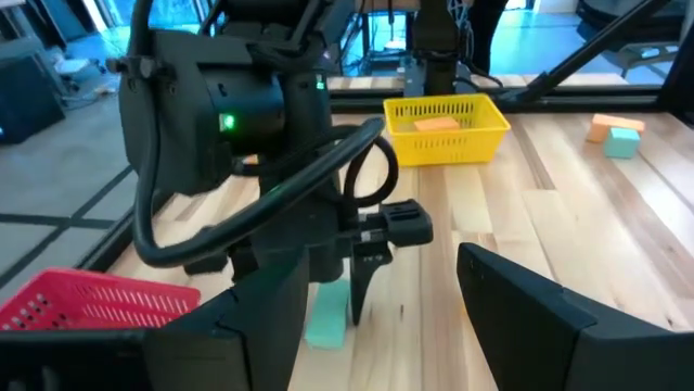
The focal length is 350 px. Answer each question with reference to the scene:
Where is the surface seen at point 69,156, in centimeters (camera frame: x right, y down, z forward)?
(-188.5, -28.2, 233.4)

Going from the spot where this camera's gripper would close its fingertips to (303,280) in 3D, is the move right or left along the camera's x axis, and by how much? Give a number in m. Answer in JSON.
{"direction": "left", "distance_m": 0.023}

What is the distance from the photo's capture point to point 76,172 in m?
2.171

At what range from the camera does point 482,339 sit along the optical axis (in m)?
0.091

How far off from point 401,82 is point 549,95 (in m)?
0.274

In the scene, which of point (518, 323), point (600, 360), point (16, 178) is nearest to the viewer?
point (600, 360)

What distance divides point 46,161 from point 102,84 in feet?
4.465

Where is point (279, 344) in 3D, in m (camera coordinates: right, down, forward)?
(-0.016, 0.032, 0.077)

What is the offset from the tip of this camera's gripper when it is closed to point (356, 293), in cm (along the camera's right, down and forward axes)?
(-0.6, 5.8, 17.7)

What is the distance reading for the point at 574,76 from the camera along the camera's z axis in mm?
663

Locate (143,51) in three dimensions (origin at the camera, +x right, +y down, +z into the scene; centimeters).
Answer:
(-9.7, -6.9, 16.3)

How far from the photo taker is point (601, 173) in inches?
17.43

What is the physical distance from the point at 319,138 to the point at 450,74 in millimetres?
442

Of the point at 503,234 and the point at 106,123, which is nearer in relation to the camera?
the point at 503,234

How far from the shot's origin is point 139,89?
6.49 inches

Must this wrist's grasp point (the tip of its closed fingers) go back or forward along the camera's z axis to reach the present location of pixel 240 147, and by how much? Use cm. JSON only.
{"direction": "forward", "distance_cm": 6.4}

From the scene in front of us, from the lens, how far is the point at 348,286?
0.314 m

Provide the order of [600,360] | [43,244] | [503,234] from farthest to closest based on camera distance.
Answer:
[43,244] → [503,234] → [600,360]

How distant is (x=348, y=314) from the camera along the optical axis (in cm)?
30.5

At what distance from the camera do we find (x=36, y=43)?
9.129ft

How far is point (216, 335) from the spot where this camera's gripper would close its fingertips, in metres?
0.063

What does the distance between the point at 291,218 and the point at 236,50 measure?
0.093m

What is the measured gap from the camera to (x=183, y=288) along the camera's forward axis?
0.270m

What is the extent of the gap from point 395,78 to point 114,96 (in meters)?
3.416

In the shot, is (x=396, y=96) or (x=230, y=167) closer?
(x=230, y=167)

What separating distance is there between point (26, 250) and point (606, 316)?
7.285ft

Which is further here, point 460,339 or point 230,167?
point 460,339
